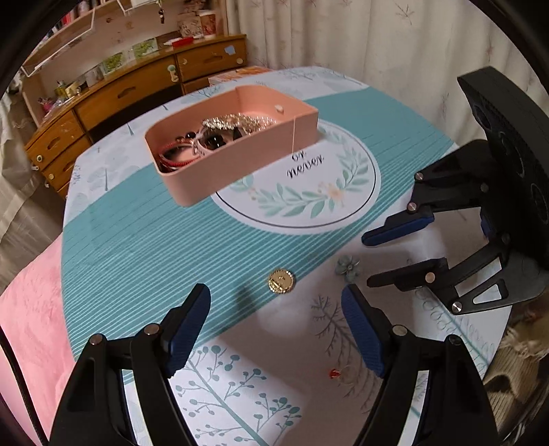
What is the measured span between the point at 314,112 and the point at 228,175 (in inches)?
4.61

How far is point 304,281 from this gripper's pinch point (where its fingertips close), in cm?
3.6

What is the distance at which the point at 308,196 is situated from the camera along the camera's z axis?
20.0cm

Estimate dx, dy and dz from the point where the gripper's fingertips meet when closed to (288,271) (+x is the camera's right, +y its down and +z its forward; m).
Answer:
(0.012, -0.005, 0.031)

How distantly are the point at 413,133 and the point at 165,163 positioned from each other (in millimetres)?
378

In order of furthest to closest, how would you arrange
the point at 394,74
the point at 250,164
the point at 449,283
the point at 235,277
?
1. the point at 394,74
2. the point at 250,164
3. the point at 235,277
4. the point at 449,283

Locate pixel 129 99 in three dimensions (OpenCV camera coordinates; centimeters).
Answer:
(-62.5, -57.9, 61.9)

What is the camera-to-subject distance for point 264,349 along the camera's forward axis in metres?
0.132

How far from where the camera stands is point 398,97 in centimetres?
38.9

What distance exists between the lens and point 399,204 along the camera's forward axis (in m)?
0.195

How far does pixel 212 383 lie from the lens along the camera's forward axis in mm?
118

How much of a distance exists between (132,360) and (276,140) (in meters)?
0.212

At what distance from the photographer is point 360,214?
7.42 inches

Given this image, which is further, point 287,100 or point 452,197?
point 287,100

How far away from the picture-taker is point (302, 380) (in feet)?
0.392

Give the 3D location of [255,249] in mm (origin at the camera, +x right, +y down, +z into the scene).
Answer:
(-15, 14, 172)

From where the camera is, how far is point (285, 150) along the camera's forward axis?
0.729 feet

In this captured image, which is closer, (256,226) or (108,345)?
(108,345)

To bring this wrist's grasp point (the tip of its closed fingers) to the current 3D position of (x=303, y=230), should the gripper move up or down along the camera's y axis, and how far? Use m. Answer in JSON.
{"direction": "up", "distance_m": 0.037}

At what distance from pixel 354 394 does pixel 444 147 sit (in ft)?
1.309

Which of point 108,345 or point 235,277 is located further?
point 235,277

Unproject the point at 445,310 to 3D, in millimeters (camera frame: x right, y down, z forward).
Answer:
(158, 72, 135)

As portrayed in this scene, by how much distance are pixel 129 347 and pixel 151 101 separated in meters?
1.022

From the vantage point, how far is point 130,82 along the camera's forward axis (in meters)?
0.560

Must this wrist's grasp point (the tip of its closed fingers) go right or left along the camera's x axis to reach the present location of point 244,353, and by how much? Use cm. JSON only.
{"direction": "left", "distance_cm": 2.0}

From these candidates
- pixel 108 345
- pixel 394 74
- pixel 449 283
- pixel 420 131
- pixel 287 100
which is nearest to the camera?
pixel 108 345

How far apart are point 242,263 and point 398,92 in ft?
1.829
